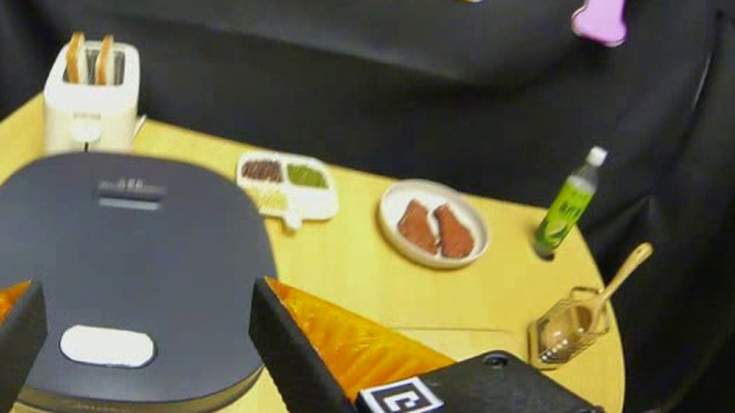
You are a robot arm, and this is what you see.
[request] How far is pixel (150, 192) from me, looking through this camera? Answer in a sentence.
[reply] It's roughly 11.3 inches from the lens.
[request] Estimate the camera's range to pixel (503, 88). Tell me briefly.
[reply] 33.9 inches, roughly.
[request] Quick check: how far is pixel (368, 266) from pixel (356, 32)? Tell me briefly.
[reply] Estimated: 17.8 inches.
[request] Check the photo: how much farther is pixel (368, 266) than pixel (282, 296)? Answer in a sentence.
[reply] That's about 17.8 inches.
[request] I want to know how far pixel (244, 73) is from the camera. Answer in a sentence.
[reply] That's 29.1 inches.
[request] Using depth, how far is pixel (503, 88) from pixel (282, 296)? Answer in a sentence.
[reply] It comes to 32.6 inches.
